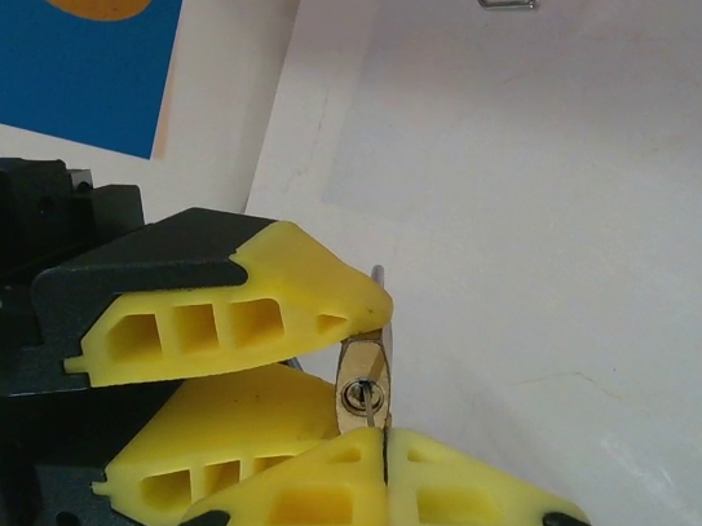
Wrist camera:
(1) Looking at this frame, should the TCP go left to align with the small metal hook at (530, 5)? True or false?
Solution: False
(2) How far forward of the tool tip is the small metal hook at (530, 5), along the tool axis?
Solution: 8.5 inches
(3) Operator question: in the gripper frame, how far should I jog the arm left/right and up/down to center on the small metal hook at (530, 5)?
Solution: Right: 2.8 inches, up: 3.1 inches
